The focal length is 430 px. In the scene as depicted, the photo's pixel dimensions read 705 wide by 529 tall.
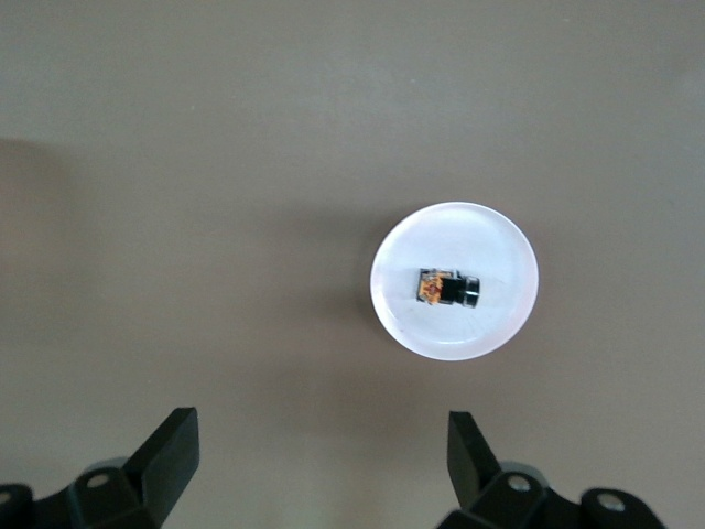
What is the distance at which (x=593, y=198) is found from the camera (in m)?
0.460

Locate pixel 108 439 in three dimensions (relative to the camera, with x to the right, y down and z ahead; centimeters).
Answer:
(-33.8, 23.7, 57.9)

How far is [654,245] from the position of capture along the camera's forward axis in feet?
1.535

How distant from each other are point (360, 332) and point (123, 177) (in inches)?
12.97

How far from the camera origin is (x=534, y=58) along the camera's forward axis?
430 mm

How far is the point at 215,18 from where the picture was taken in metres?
0.440

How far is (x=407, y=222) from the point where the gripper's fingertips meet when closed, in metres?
0.329

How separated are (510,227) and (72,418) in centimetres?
61.7

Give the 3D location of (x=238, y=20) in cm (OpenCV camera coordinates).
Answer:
(-12.1, -25.6, 43.9)

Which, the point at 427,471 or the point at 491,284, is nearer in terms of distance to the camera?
the point at 491,284

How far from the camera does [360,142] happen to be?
46.2 centimetres

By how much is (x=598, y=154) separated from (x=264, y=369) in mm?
456

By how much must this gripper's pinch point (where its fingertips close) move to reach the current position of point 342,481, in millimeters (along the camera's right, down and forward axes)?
(-7, 230, 407)

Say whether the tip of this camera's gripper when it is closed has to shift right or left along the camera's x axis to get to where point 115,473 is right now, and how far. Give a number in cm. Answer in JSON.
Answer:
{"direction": "left", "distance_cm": 5.2}

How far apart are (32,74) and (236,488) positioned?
22.31 inches

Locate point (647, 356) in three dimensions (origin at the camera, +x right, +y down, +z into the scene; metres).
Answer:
(0.346, 0.107, 0.500)

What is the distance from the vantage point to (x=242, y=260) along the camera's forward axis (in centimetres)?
50.3

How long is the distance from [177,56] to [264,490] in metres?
0.553

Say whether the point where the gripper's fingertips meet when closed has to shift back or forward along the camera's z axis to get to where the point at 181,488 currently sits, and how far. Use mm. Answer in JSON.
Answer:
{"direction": "back", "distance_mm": 31}

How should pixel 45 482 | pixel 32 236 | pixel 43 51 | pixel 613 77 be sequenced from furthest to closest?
pixel 45 482 → pixel 32 236 → pixel 43 51 → pixel 613 77

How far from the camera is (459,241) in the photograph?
0.476 meters

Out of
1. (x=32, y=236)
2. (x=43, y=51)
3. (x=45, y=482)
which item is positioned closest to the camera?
(x=43, y=51)

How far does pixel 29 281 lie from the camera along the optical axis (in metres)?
0.528

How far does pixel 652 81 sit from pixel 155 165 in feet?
1.759

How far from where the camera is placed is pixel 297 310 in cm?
51.5

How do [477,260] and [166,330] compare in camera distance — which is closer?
[477,260]

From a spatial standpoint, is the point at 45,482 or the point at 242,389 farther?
the point at 45,482
